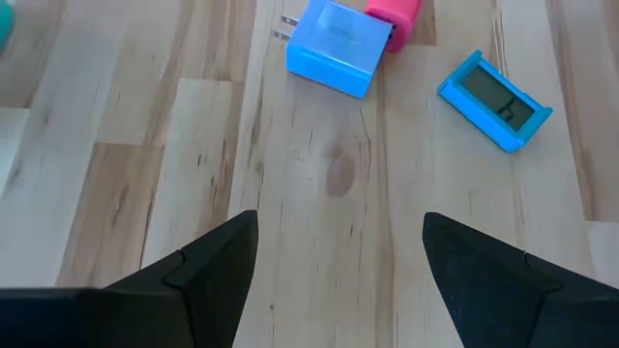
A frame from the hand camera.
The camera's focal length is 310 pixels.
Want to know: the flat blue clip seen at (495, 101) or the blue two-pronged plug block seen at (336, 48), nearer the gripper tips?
blue two-pronged plug block

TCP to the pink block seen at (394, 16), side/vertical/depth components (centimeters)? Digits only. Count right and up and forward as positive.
(4.0, 8.2, 11.8)

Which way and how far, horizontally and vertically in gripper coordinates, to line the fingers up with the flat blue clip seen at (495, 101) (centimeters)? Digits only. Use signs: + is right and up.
(10.8, 3.3)

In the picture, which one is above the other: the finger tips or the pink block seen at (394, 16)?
the pink block seen at (394, 16)

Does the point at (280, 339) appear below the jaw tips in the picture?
yes

